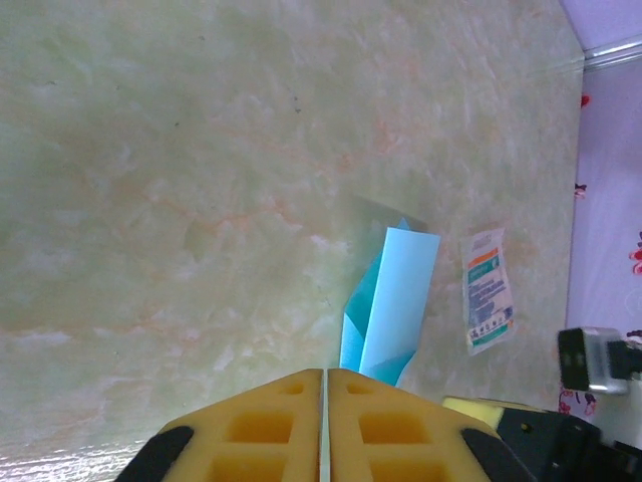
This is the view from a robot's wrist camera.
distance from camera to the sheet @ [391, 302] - 28 cm
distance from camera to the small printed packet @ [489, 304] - 41 cm
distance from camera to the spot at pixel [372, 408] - 7 cm
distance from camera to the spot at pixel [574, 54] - 66 cm
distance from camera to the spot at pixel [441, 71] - 36 cm
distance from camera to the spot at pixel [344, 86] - 27 cm
